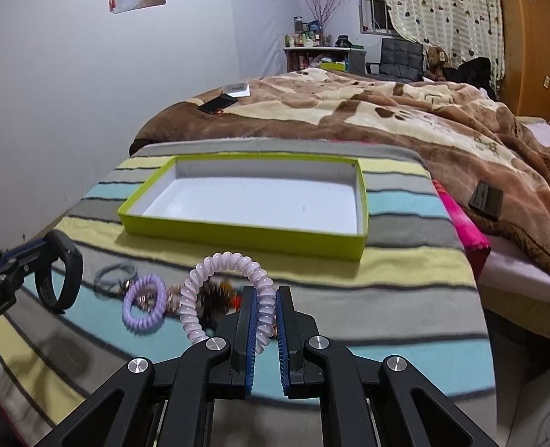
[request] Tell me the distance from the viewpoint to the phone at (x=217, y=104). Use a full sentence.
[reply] The depth of the phone at (x=217, y=104) is 89.4 cm.
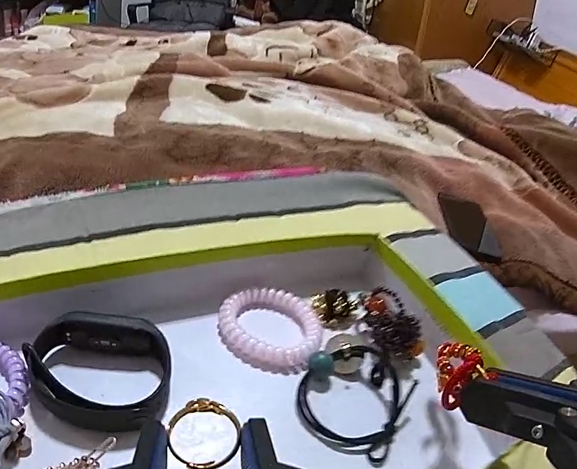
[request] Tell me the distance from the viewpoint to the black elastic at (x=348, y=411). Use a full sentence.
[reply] The depth of the black elastic at (x=348, y=411) is 18.5 cm.
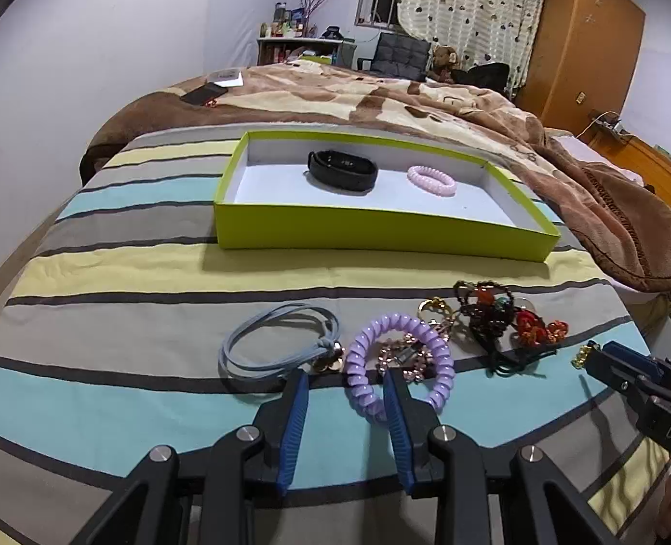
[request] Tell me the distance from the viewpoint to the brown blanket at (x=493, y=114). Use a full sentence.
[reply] The depth of the brown blanket at (x=493, y=114) is 99.1 cm.
